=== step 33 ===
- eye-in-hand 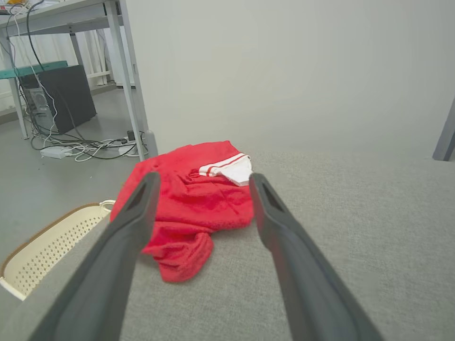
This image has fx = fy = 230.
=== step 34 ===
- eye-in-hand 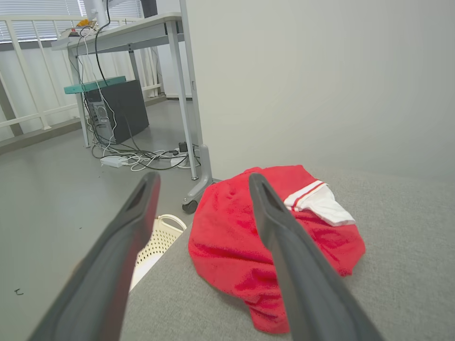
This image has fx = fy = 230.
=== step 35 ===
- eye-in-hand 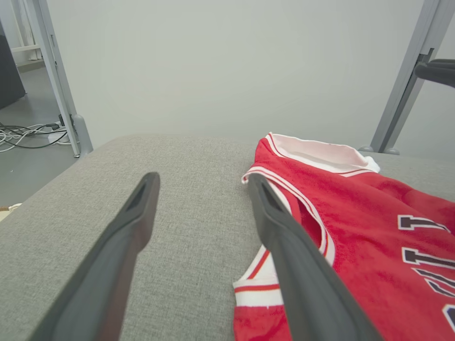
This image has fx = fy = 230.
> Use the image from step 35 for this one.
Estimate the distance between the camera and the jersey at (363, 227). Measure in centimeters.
21.7cm
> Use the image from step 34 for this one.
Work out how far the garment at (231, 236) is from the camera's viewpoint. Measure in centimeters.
27.4cm
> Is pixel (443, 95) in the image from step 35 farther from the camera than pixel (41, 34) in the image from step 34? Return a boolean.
false
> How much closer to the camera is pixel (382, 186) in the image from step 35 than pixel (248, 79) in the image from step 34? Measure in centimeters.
51.3cm
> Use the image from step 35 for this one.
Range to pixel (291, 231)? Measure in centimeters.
7.5cm
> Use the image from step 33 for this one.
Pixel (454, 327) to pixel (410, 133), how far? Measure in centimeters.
61.4cm
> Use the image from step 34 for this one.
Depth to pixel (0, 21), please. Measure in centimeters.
166.5cm
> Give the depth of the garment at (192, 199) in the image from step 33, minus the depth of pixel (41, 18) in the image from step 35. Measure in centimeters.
-37.1cm
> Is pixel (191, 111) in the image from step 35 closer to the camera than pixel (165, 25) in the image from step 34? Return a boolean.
true
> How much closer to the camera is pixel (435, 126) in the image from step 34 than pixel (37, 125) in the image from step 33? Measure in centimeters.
96.7cm
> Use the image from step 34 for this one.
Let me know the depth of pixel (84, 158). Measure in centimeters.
163.7cm
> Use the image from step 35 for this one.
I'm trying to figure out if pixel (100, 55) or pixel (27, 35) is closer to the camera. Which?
pixel (100, 55)
